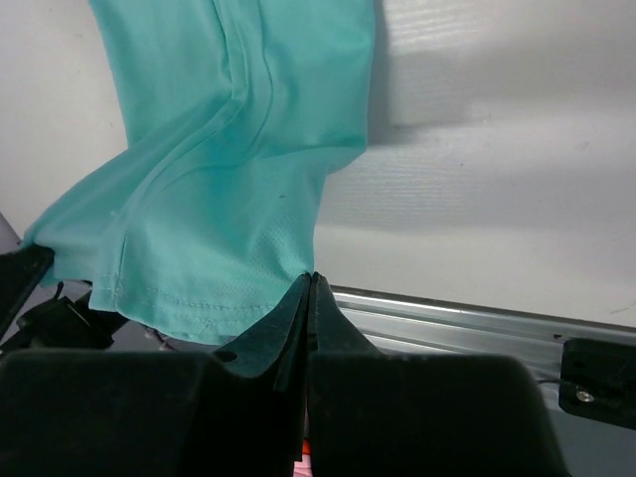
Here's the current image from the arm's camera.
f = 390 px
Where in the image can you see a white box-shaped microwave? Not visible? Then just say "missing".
missing

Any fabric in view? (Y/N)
Y

